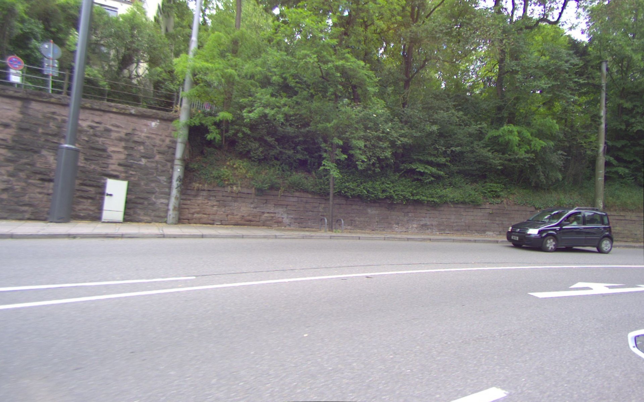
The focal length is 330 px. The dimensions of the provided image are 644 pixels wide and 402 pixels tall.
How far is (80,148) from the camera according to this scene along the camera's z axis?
11.2m

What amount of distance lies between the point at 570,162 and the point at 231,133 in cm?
1844

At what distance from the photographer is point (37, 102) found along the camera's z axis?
10.7m

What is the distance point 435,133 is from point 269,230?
12.0 metres

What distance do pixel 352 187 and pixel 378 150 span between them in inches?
80.0

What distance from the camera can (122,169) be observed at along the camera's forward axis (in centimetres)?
1174

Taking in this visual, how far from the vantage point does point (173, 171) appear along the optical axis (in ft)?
40.1

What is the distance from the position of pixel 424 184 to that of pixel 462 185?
7.78 feet

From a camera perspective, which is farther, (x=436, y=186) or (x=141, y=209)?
(x=436, y=186)

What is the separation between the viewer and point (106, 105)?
1167 centimetres

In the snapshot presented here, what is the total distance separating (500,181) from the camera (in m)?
18.5

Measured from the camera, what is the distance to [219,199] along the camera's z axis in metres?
13.4

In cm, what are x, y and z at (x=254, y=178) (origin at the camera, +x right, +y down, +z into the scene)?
(-299, -104, 1403)

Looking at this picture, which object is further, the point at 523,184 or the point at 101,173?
the point at 523,184

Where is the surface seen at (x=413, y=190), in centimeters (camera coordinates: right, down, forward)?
(442, -63, 1644)

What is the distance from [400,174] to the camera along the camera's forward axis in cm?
1712

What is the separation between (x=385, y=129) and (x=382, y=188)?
271 cm

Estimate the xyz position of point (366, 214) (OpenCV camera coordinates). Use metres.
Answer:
(2.00, 0.51, 15.79)

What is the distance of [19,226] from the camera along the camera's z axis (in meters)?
7.88

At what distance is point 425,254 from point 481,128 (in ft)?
41.0

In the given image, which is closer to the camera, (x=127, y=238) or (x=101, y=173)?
(x=127, y=238)

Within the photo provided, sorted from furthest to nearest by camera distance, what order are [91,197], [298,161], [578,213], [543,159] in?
[543,159], [298,161], [578,213], [91,197]

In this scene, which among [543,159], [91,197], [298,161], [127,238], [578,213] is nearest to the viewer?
[127,238]
